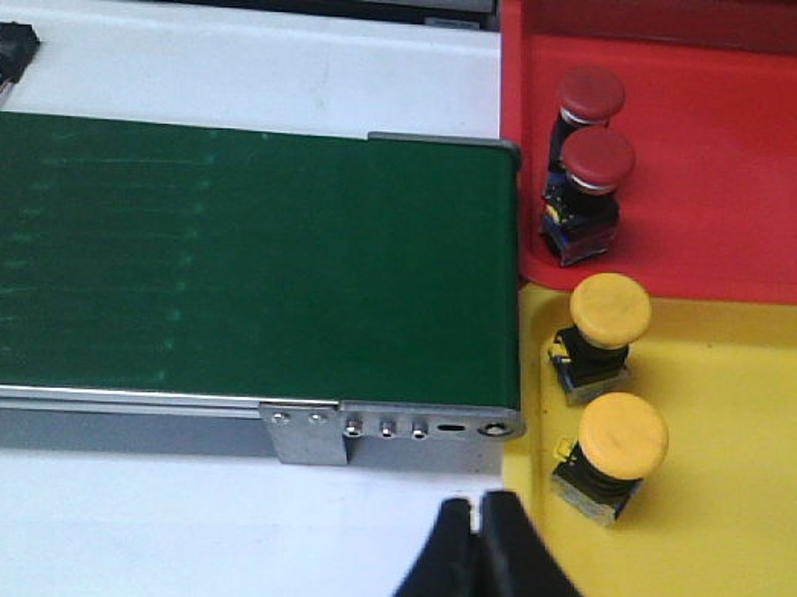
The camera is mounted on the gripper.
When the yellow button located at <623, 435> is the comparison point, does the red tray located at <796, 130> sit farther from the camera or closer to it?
Farther
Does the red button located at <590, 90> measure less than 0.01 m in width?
No
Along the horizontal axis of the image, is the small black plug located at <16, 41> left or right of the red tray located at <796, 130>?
Left
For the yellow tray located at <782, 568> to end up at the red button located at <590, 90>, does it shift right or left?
Left
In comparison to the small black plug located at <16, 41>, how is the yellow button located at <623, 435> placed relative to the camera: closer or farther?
Closer
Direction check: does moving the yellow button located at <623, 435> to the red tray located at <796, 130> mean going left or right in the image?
Right
